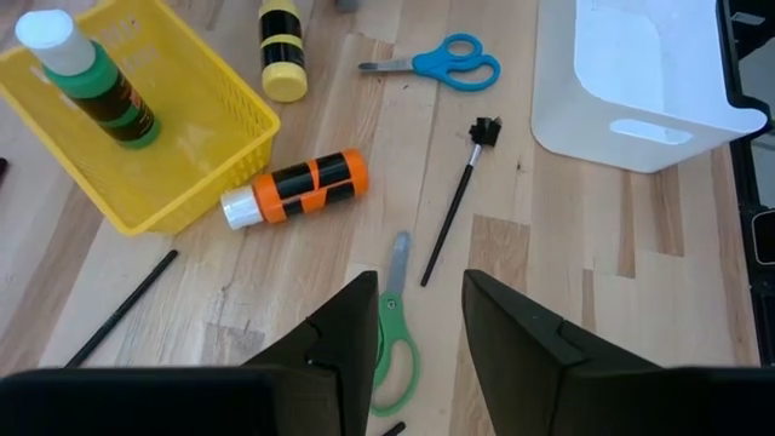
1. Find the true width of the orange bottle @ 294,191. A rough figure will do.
Maybe 3 centimetres.
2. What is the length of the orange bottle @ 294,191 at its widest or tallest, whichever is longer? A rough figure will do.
About 10 centimetres.
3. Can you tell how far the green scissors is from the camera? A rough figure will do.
That's 27 centimetres.
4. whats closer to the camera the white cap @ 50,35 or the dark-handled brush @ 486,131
The nearer one is the white cap.
